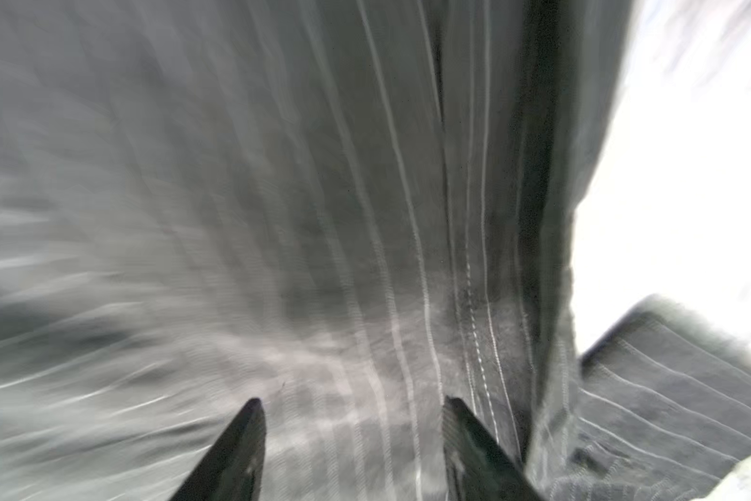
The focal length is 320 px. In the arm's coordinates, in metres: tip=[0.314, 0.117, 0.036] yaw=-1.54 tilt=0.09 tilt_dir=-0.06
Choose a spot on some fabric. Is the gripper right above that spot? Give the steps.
Fabric: at (235, 177)
Where the gripper would land: (345, 341)
Offset right in the picture: about -0.033 m
Offset up in the picture: about 0.060 m
Picture right, in the arm's axes = (cos(yaw), sin(yaw)) = (cos(-1.54), sin(-1.54)) = (0.031, -1.000)
Picture up, in the arm's axes = (-sin(yaw), cos(yaw)) = (1.000, 0.031)
Move = offset right * picture right + offset up * picture up = -0.033 * (0.031, -1.000) + 0.060 * (1.000, 0.031) = (0.059, 0.035) m
Goal = tip + move = (0.314, 0.117) + (0.059, 0.035) = (0.373, 0.152) m
Distance to move = sqrt(0.059^2 + 0.035^2) = 0.069 m
Lined up (within 0.02 m)? 0.069 >= 0.02, so no
